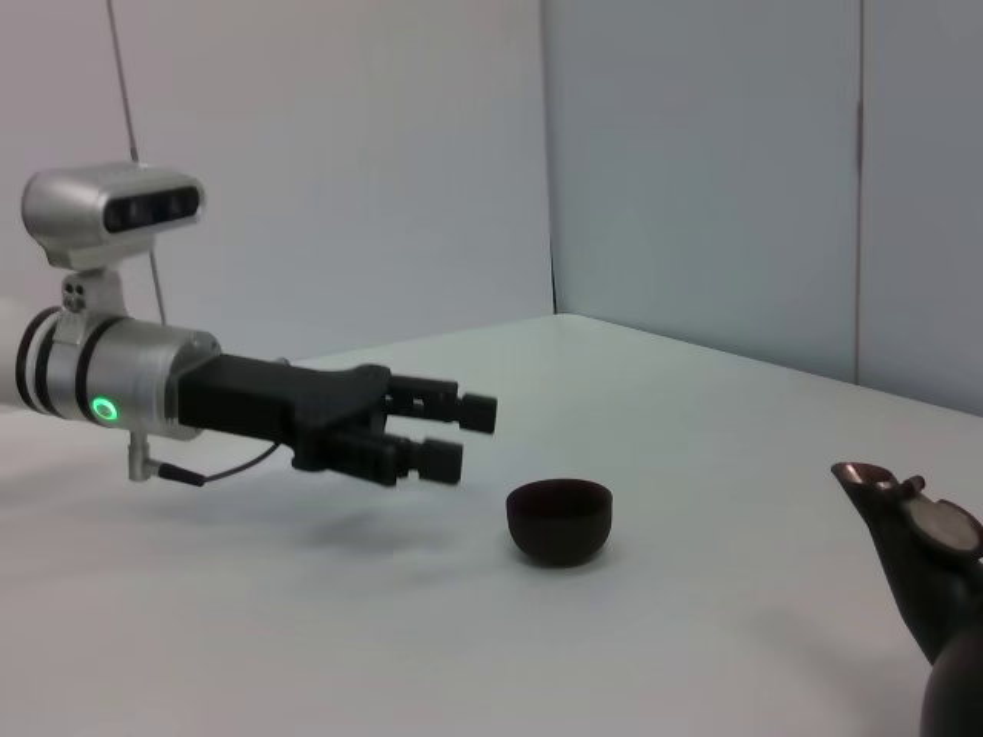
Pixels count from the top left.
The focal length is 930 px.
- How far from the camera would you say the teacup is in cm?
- I'd say 42.2 centimetres.
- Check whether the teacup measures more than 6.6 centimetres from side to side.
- no
